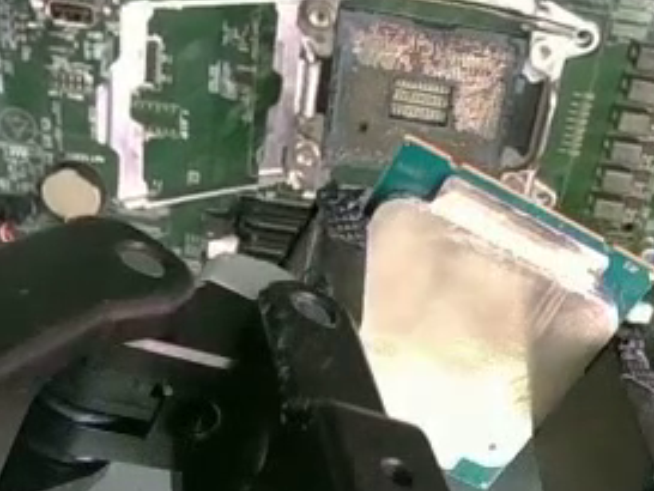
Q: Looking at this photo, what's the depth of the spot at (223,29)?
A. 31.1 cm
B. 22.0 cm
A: A.
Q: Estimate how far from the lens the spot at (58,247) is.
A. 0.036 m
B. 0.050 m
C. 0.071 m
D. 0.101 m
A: D.
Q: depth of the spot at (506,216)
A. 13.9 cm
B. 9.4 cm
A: A.
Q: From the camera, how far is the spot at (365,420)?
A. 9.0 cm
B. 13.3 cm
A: A.
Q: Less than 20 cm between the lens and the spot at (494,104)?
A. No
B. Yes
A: A.
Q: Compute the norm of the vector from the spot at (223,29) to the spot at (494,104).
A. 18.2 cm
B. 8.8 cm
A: B.
